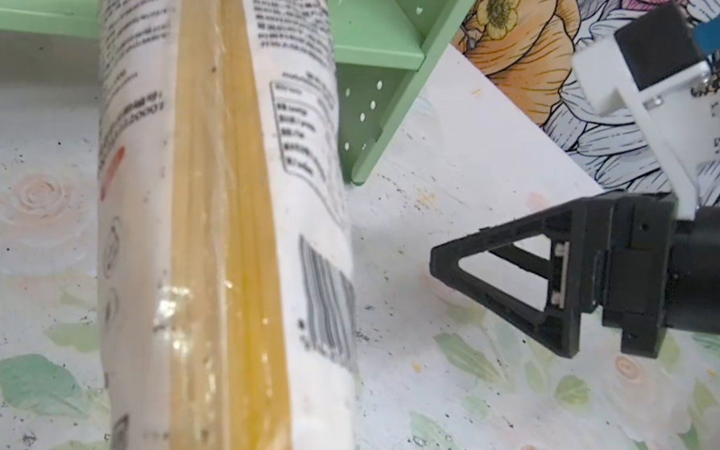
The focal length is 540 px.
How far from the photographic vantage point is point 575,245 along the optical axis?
263 mm

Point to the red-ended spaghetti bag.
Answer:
[227,304]

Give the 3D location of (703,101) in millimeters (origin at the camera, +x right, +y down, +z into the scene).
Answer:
(150, -50, 293)

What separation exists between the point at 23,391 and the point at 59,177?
150 millimetres

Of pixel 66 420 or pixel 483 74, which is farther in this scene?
pixel 483 74

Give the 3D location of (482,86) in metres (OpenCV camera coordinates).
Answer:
(0.137, -0.153, 0.718)

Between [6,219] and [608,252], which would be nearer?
[608,252]

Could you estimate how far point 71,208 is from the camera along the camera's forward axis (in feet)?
1.090

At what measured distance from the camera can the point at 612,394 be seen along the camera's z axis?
0.468m

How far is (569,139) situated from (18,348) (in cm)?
68.6

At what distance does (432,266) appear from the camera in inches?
12.27

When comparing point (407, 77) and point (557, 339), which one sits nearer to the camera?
point (557, 339)

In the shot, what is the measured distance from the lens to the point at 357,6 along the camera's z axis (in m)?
0.396

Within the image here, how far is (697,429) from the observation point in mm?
489

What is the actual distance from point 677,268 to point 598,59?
99mm

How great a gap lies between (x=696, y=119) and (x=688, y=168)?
21 mm

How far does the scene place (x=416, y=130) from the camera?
23.31 inches

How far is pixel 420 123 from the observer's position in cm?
60.1
